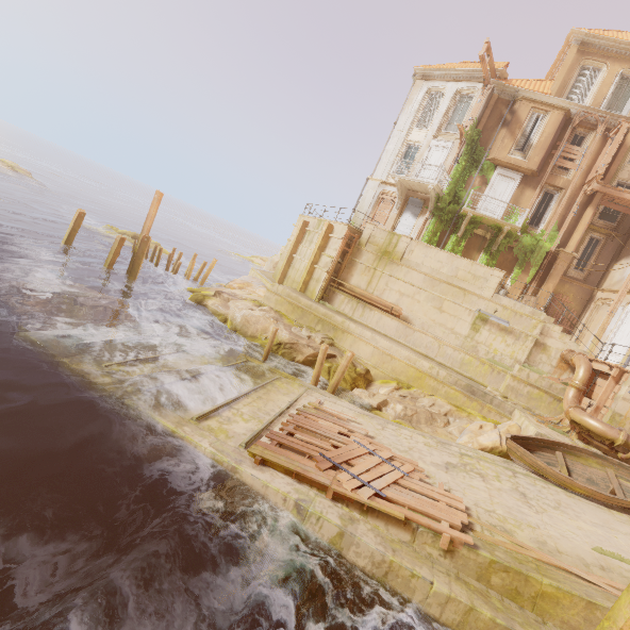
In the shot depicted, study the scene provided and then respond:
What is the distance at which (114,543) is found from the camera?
6133 millimetres

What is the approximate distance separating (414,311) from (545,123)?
14795 millimetres

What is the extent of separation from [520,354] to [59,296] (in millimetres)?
21074

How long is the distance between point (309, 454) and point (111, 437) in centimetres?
483

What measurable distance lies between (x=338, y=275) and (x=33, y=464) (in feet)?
54.3

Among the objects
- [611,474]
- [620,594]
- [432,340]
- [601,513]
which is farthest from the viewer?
[432,340]

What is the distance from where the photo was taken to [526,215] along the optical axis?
2010 cm

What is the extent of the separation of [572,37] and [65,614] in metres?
32.9

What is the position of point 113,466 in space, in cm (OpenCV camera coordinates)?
(-441, 332, 759)

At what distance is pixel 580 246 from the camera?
22.3 meters

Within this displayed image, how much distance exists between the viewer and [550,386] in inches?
620

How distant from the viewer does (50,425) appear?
8141 millimetres

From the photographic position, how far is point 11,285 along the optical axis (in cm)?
1389

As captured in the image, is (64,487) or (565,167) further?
(565,167)

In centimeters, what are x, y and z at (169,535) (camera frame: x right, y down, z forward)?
(-280, 426, 668)

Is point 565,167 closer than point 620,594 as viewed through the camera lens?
No

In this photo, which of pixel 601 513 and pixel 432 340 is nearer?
pixel 601 513

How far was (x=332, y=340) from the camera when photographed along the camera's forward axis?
18.8m

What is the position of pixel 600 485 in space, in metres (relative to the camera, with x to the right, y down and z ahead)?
(9.72, 5.80, 11.48)

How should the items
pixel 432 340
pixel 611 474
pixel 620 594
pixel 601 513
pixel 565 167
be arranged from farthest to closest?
pixel 565 167 → pixel 432 340 → pixel 611 474 → pixel 601 513 → pixel 620 594

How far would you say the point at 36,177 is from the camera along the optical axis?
53815mm

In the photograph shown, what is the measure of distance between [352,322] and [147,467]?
506 inches

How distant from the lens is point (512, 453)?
11753mm
